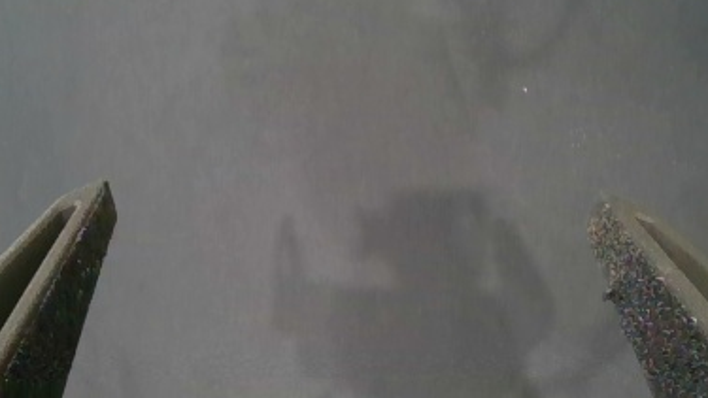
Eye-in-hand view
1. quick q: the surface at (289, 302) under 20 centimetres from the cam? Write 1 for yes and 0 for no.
0
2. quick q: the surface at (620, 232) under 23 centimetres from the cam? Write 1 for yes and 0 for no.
1
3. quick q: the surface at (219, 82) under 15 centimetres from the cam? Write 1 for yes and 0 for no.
0
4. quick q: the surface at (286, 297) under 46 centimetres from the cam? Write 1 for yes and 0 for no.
1
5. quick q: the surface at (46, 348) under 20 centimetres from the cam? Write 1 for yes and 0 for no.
1
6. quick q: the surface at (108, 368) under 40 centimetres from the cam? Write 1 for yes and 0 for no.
1
